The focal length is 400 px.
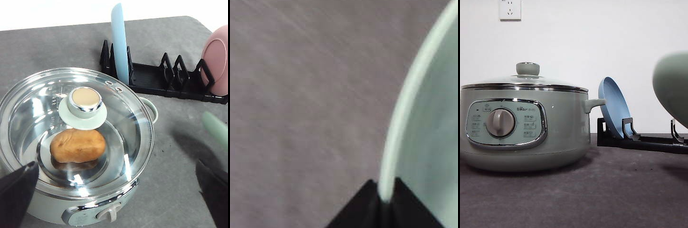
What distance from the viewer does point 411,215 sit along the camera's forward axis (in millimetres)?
99

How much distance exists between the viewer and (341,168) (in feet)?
0.915

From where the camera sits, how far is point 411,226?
9.3 centimetres

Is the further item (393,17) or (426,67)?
(393,17)

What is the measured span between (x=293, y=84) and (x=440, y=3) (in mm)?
124

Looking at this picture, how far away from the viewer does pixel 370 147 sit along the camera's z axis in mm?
276

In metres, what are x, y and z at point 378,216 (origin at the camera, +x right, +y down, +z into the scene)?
(0.010, 0.028, 0.109)

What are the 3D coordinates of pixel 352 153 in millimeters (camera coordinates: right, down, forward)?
(6, 28, 279)

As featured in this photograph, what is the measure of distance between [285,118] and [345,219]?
8.03 inches

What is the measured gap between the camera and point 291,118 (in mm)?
295

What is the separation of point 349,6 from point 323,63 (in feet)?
0.160

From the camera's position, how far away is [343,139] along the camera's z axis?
0.925 ft

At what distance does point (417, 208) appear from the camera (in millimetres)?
103

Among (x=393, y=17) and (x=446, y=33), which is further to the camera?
(x=393, y=17)

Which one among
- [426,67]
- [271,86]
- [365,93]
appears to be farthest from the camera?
[271,86]

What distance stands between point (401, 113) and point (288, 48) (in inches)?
8.35

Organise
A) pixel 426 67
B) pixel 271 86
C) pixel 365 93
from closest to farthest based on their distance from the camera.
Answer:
pixel 426 67 → pixel 365 93 → pixel 271 86

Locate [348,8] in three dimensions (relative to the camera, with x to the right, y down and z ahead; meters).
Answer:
(0.003, -0.081, 0.301)

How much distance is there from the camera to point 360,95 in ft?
0.934

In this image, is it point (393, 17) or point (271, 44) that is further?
point (271, 44)

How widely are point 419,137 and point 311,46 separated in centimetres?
18.7

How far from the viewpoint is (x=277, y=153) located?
0.293 m

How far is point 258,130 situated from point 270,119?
1.2 cm
